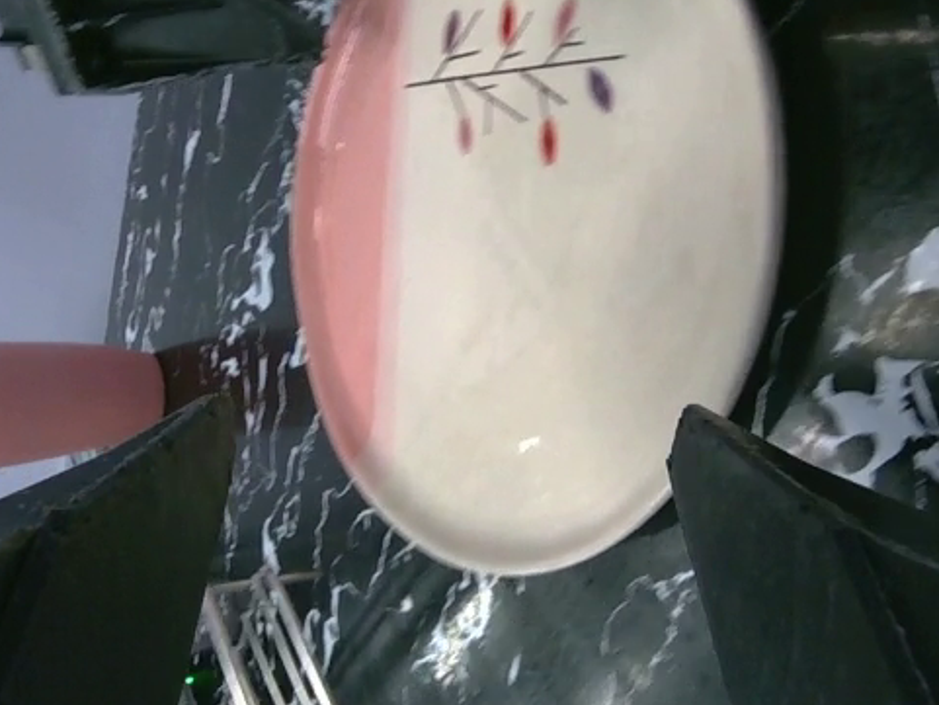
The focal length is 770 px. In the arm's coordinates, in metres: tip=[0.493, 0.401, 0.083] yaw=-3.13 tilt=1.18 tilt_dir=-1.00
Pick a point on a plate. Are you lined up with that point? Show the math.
Plate: at (545, 274)
Where the gripper would land, going straight down: (638, 402)
Gap right in the picture: about -0.030 m
Gap up in the picture: about 0.033 m
Picture right, in the arm's axes = (cos(yaw), sin(yaw)) = (cos(-3.13), sin(-3.13)) = (-1.000, -0.012)
Picture up, in the arm's axes = (-sin(yaw), cos(yaw)) = (0.012, -1.000)
Move = gap right * picture right + gap up * picture up = -0.030 * (-1.000, -0.012) + 0.033 * (0.012, -1.000) = (0.030, -0.033) m
Target = tip + move = (0.493, 0.401) + (0.030, -0.033) = (0.523, 0.368) m
Length of the move = sqrt(0.030^2 + (-0.033)^2) = 0.045 m
Lined up (within 0.02 m)? 0.045 >= 0.02, so no
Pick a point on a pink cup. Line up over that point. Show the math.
Pink cup: at (67, 401)
Where the gripper would land, going straight down: (638, 402)
Gap right in the picture: about -0.385 m
Gap up in the picture: about -0.018 m
Picture right, in the arm's axes = (cos(yaw), sin(yaw)) = (cos(-3.13), sin(-3.13)) = (-1.000, -0.012)
Picture up, in the arm's axes = (-sin(yaw), cos(yaw)) = (0.012, -1.000)
Move = gap right * picture right + gap up * picture up = -0.385 * (-1.000, -0.012) + (-0.018) * (0.012, -1.000) = (0.385, 0.023) m
Target = tip + move = (0.493, 0.401) + (0.385, 0.023) = (0.878, 0.424) m
Length of the move = sqrt(0.385^2 + 0.023^2) = 0.386 m
Lined up before the move (within 0.02 m)? 0.386 >= 0.02, so no
